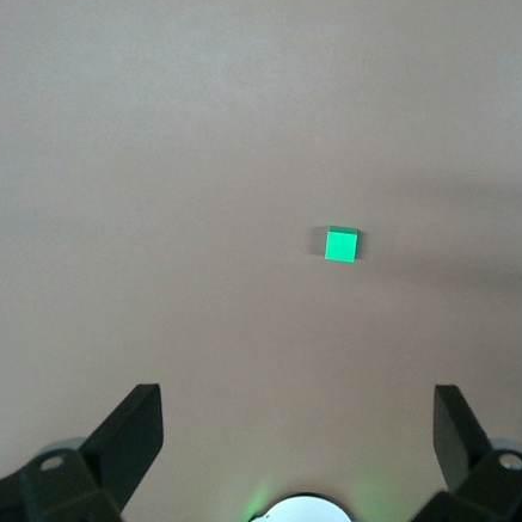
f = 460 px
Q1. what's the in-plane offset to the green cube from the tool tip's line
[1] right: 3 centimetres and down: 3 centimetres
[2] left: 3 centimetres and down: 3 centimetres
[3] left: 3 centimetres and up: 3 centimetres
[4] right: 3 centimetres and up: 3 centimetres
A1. [4] right: 3 centimetres and up: 3 centimetres

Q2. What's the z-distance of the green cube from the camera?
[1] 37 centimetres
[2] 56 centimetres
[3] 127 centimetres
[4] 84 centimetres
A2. [2] 56 centimetres

